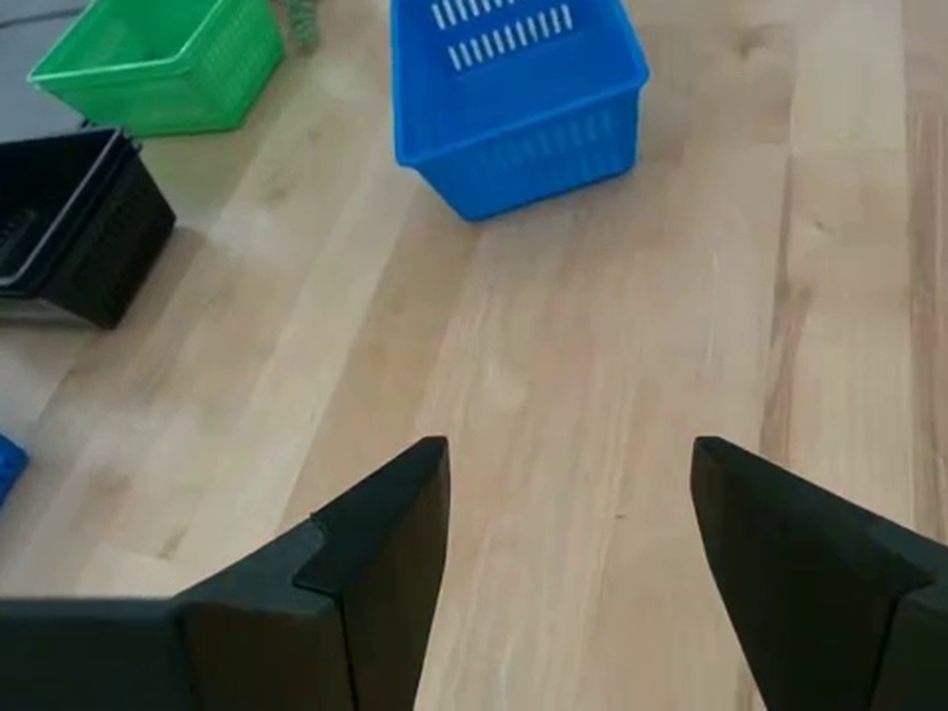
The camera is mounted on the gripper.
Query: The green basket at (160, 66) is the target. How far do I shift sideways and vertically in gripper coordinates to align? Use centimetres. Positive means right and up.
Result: [-22.9, 9.4]
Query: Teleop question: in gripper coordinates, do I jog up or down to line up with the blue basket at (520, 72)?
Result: up
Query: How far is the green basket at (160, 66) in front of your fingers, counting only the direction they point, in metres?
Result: 0.336
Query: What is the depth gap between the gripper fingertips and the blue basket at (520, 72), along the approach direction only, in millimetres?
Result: 319
